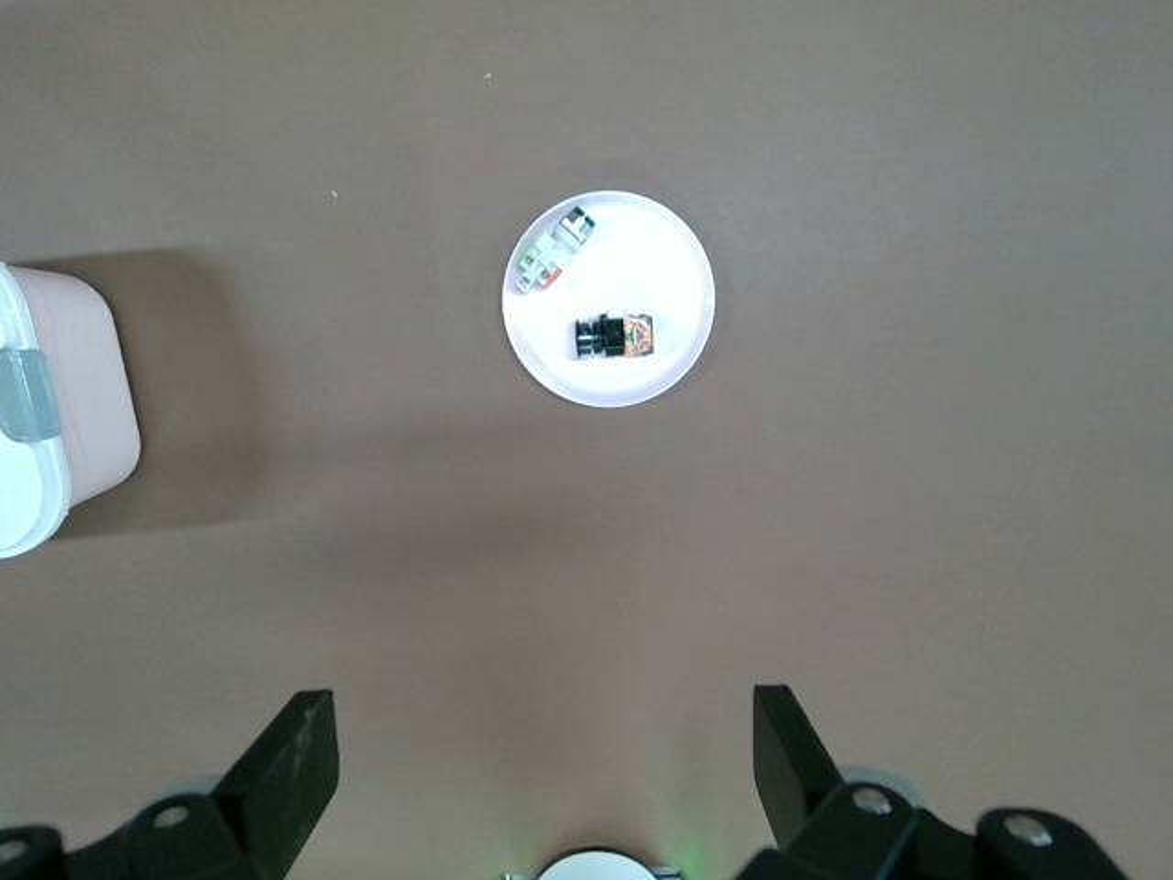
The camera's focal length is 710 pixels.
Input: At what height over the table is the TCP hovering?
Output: To bring its tips level with the table, the hand must descend 0.49m.
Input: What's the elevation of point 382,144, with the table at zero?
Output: Measured up from the table, point 382,144 is at 0.00m.
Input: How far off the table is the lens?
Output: The lens's height over the table is 0.64m.
